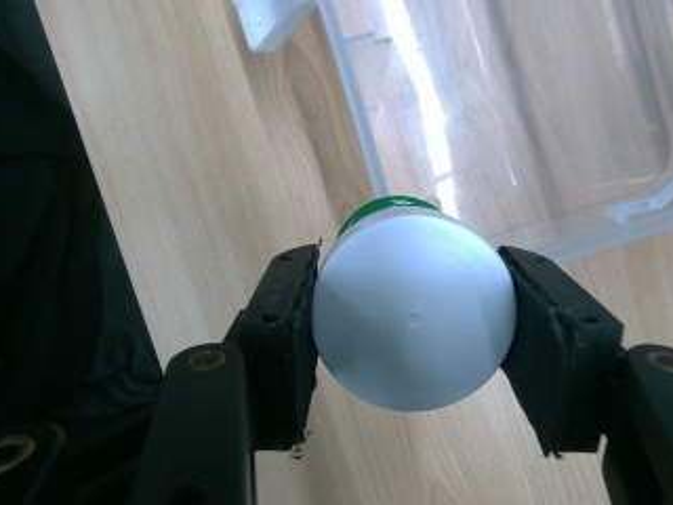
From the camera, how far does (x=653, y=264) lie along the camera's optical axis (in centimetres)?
25.8

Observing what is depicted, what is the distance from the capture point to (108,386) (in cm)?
40.5

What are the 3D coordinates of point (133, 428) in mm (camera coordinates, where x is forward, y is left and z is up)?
(67, 29, -25)

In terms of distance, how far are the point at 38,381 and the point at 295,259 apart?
34.3cm

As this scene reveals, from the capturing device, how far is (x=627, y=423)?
0.209 ft

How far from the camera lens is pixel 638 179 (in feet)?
0.842

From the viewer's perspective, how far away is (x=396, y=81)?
26.1 cm

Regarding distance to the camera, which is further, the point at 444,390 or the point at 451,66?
the point at 451,66

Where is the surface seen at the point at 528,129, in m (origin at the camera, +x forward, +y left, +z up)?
(0.258, -0.112, 0.072)

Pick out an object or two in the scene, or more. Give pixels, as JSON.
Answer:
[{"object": "clear plastic box", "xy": [573, 116]}]

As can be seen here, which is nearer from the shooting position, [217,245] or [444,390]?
[444,390]

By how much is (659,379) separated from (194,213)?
0.819 feet

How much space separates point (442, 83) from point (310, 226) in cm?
11.3

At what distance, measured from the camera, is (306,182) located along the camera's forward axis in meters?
0.267

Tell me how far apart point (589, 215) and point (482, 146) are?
0.249 feet

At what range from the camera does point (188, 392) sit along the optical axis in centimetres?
6.3

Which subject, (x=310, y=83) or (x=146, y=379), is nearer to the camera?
(x=310, y=83)

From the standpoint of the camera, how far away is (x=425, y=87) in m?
0.260
